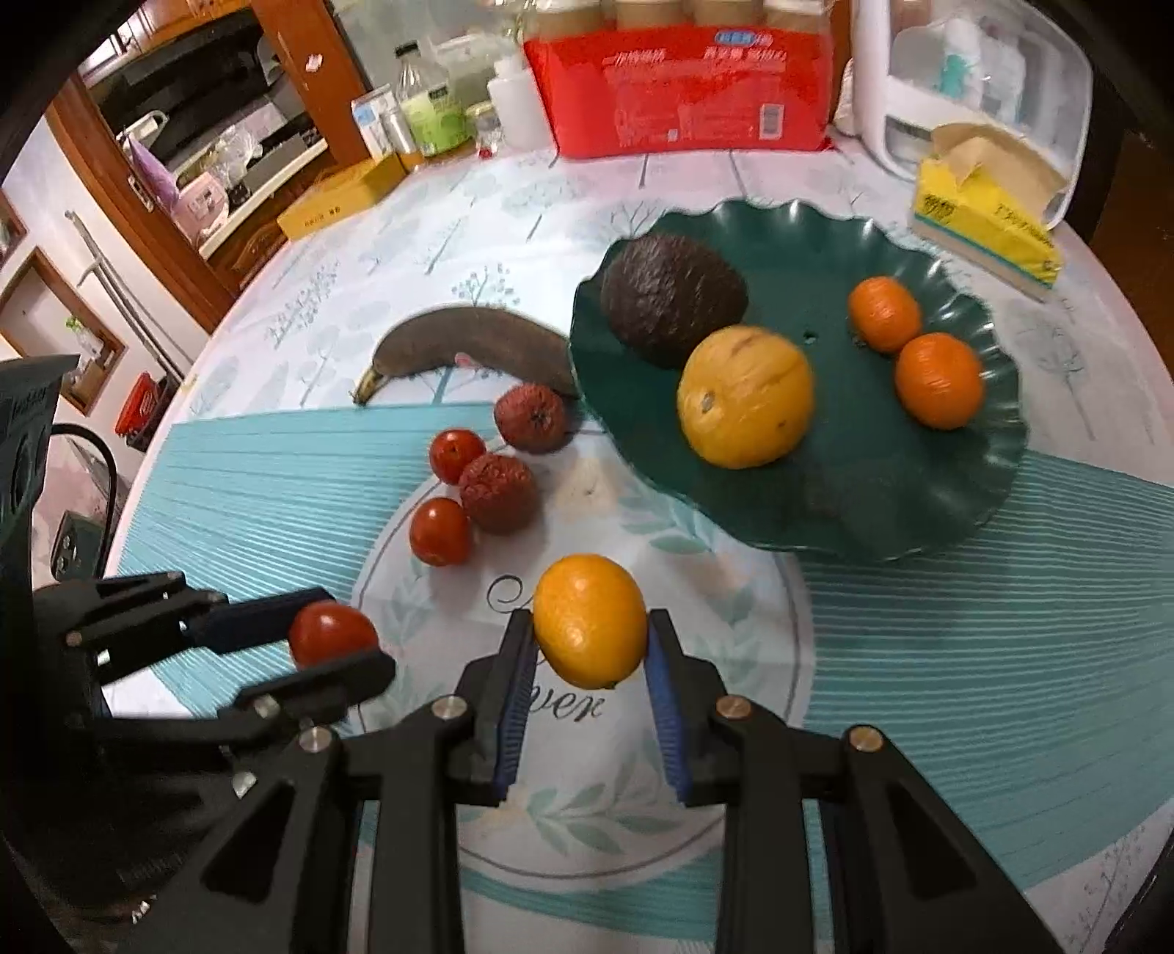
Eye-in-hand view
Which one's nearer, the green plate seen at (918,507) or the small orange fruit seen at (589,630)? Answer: The small orange fruit
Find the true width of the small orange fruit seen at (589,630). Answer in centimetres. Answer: 2.7cm
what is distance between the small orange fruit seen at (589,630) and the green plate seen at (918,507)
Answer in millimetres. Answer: 143mm
